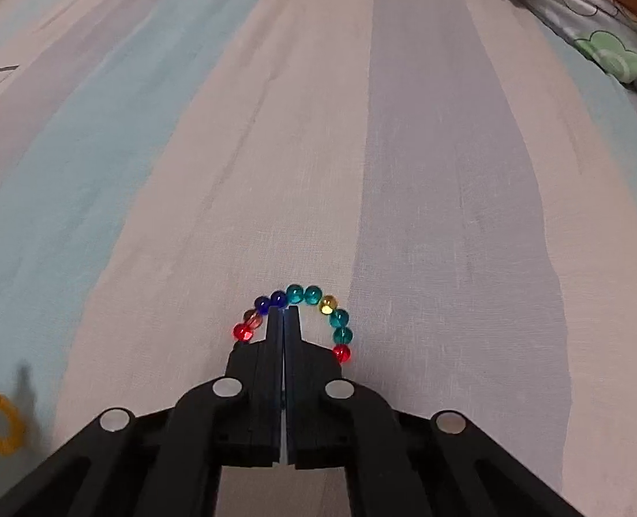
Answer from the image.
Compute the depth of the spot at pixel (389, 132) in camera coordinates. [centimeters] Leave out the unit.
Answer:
25.9
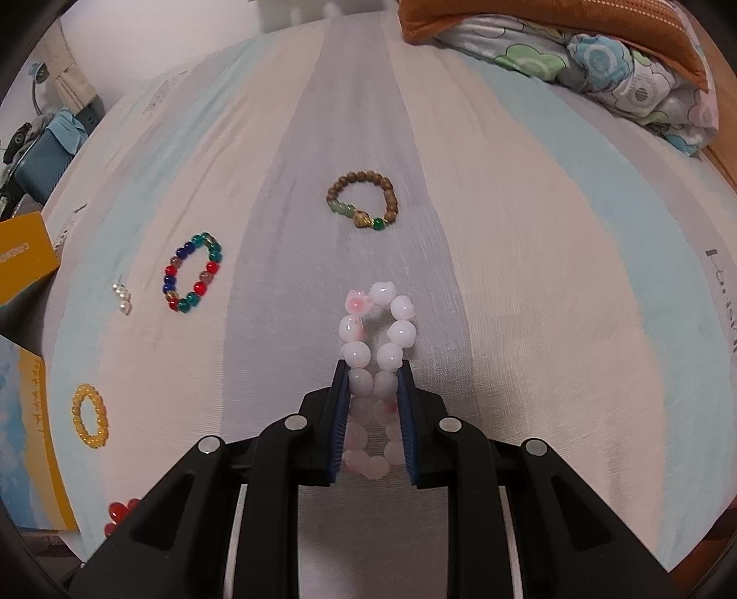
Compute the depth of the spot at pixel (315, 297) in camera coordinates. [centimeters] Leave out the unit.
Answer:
17.2
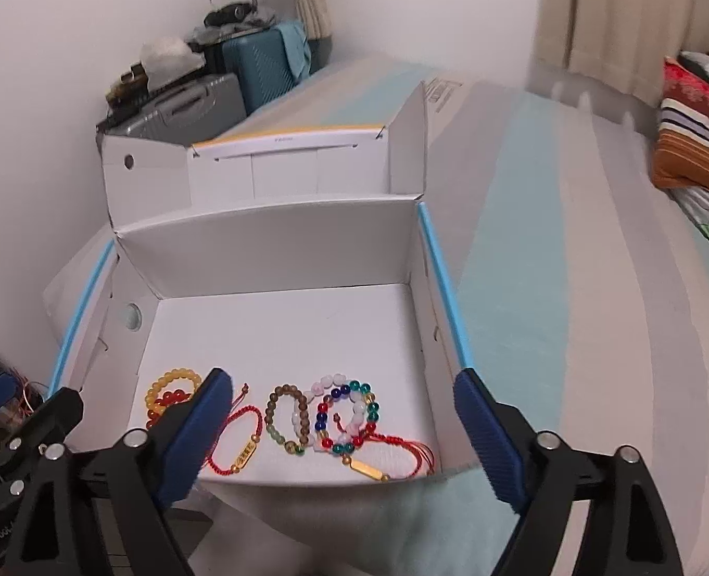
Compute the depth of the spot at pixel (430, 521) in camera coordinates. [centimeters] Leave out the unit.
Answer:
21.4
